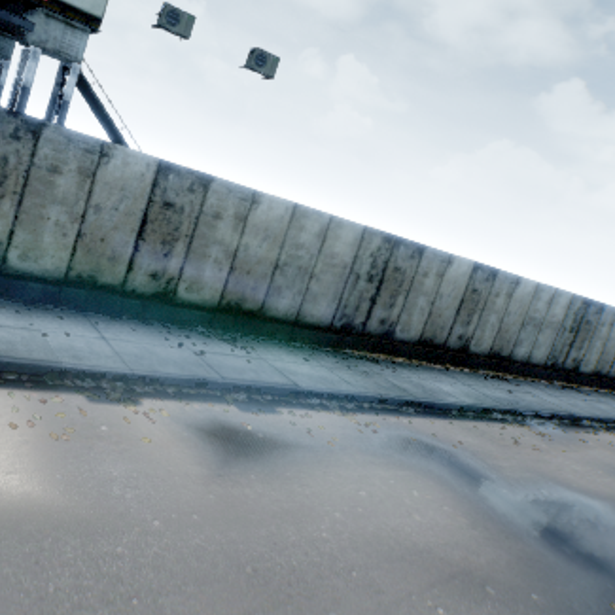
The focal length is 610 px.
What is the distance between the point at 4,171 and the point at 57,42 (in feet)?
19.6

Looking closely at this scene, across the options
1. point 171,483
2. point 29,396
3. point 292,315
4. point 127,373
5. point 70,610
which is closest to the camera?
point 70,610

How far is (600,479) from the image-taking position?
570 inches

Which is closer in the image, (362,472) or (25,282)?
(362,472)

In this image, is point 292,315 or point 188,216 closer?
point 188,216

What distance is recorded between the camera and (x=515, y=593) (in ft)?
26.6

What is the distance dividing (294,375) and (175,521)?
21.2ft

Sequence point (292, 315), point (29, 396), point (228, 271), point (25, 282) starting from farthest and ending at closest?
point (292, 315) → point (228, 271) → point (25, 282) → point (29, 396)

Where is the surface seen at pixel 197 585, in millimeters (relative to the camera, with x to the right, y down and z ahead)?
(-1075, 2613, 5882)

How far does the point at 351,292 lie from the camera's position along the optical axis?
16.4 meters

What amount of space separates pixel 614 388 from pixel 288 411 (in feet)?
69.3

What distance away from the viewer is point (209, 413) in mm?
9912

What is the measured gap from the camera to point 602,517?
39.6 feet

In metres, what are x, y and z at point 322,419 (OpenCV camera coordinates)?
(0.21, 2.05, 11.64)

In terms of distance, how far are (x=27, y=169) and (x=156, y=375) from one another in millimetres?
4474

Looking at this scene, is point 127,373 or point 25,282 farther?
point 25,282

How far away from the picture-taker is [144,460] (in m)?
7.70

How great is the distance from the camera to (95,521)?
617 cm

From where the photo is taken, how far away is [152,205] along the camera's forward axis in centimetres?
1215

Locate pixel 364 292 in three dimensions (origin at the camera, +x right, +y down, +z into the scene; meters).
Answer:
(1.45, -0.47, 16.76)

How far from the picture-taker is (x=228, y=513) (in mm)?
7275

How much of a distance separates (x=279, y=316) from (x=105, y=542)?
9619 millimetres

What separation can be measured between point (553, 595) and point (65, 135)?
10.4 m
